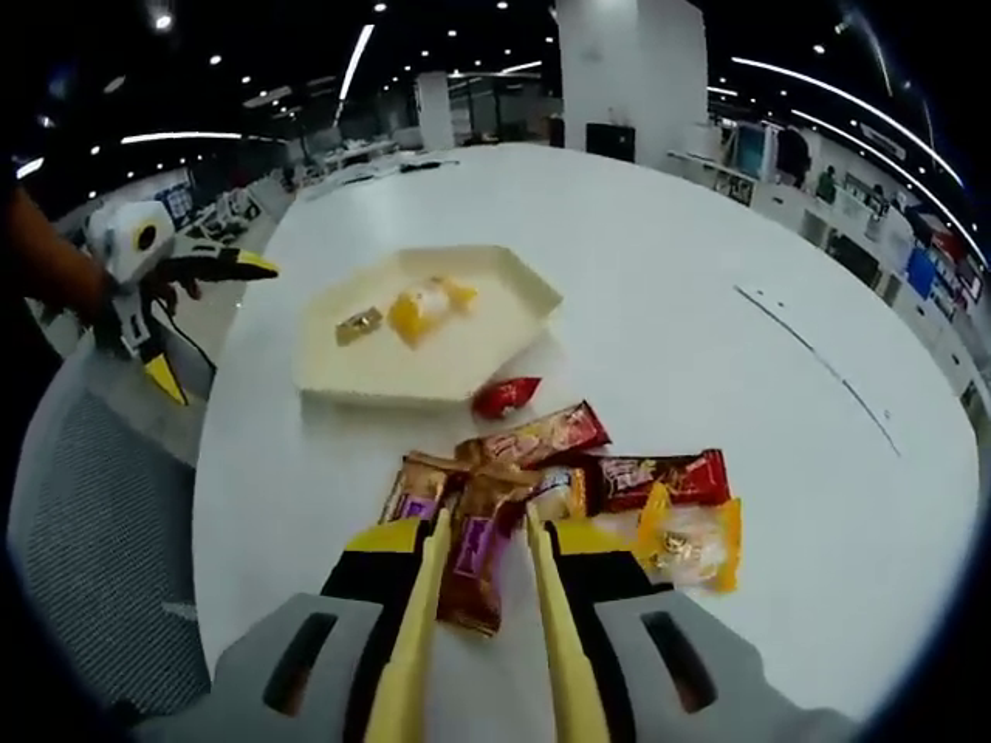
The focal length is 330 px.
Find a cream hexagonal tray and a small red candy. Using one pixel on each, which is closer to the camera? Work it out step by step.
Cream hexagonal tray: at (377, 370), depth ≈ 23.7 cm
Small red candy: at (507, 395), depth ≈ 19.3 cm
Depths: 19.3 < 23.7
Closer to the camera: small red candy
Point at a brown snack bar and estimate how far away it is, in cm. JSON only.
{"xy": [428, 479], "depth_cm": 16.3}
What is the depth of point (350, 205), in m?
0.68
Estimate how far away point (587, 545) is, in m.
0.08
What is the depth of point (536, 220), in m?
0.45
